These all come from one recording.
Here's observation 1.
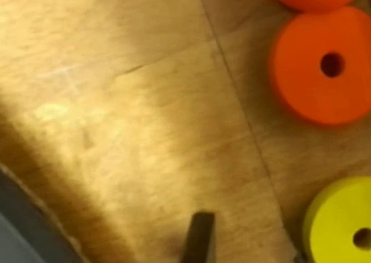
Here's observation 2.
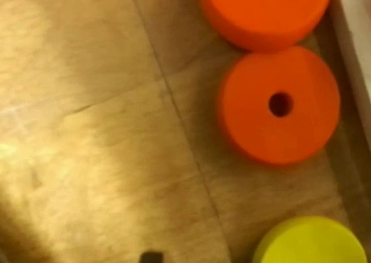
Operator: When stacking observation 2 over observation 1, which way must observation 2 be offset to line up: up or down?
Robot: up
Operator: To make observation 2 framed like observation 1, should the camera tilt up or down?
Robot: down
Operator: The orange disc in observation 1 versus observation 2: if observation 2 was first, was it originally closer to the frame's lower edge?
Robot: yes
